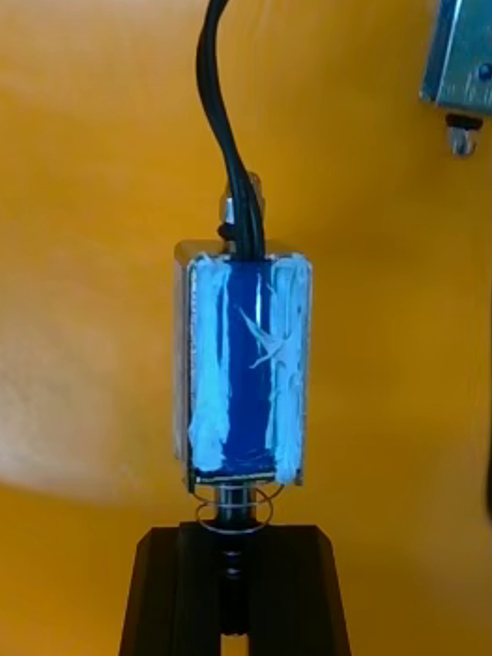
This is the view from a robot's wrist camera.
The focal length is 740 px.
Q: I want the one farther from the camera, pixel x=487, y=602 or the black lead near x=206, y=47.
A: pixel x=487, y=602
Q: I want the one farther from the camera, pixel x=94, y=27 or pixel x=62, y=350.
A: pixel x=62, y=350
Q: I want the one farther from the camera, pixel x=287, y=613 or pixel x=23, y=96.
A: pixel x=23, y=96
